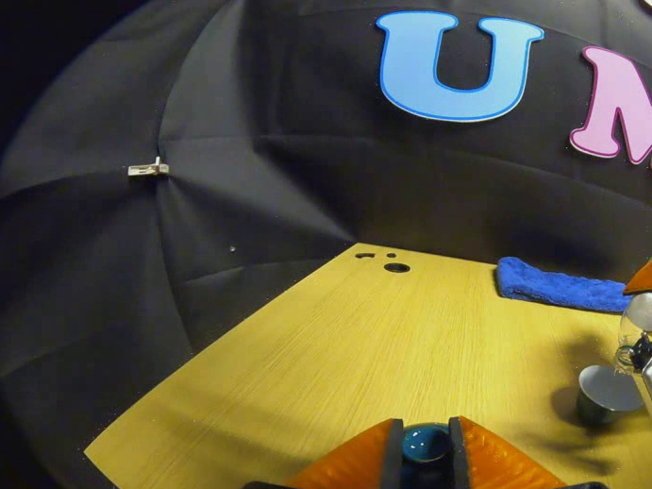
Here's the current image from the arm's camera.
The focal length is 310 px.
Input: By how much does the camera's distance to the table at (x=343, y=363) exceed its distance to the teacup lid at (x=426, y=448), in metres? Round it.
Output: 0.21 m.
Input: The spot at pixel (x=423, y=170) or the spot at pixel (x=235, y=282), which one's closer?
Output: The spot at pixel (x=423, y=170).
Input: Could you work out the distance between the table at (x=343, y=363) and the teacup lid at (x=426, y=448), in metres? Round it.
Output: 0.22 m.
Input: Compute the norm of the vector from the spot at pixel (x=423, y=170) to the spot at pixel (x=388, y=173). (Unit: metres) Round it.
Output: 0.08 m.
